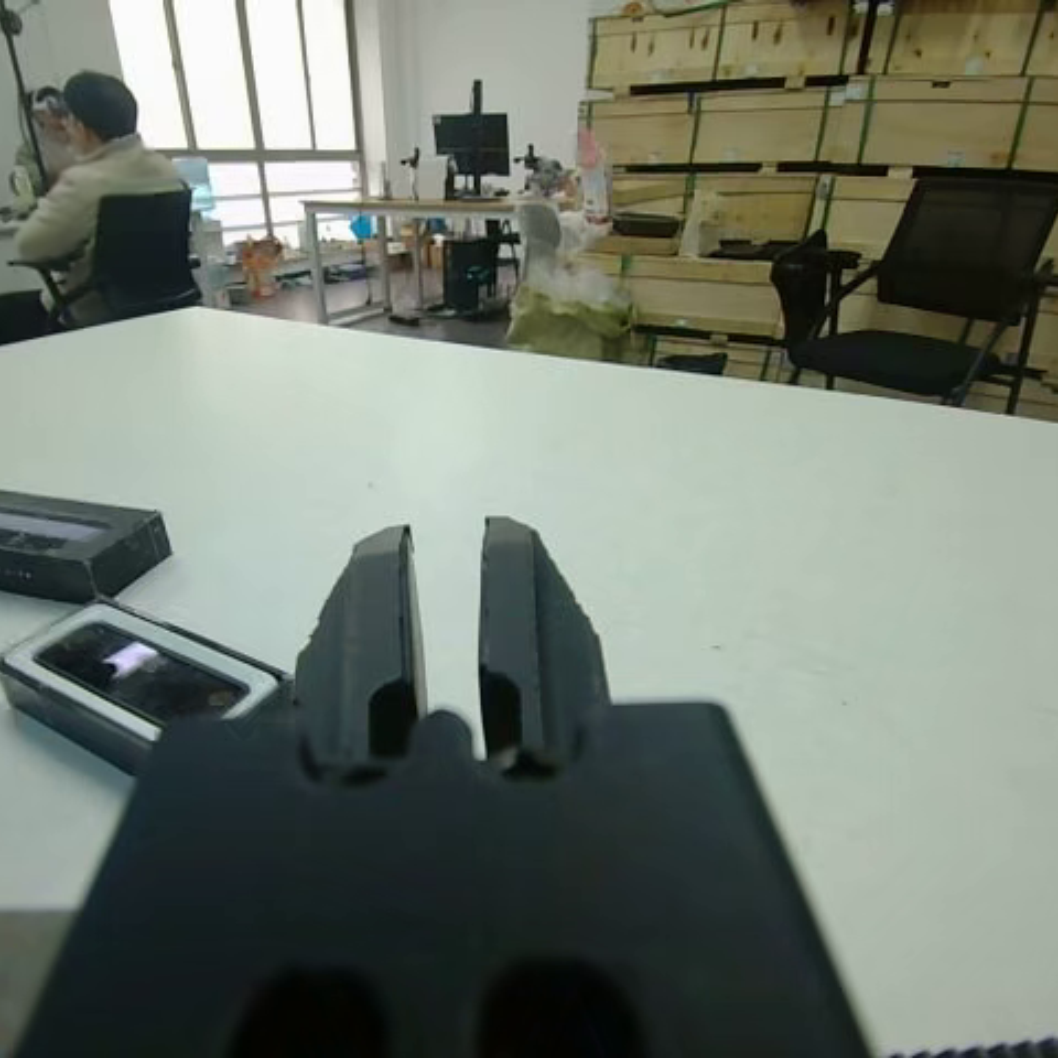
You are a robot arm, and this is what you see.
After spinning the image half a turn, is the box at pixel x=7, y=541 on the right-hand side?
Yes

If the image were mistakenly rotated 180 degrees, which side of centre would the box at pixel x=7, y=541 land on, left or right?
Right

